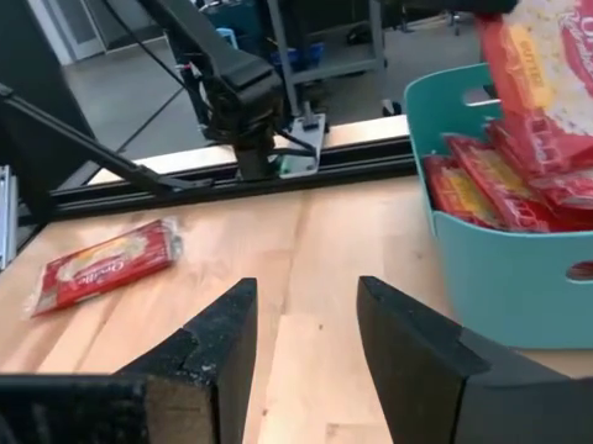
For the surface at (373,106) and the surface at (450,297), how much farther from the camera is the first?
Approx. 227.1 cm
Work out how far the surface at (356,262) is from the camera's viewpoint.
Approx. 39.2 cm
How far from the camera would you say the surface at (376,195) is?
Approx. 47.6 cm
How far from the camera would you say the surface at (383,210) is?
Approx. 44.9 cm
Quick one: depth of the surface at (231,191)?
Approx. 53.8 cm
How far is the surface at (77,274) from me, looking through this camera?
Approx. 44.9 cm
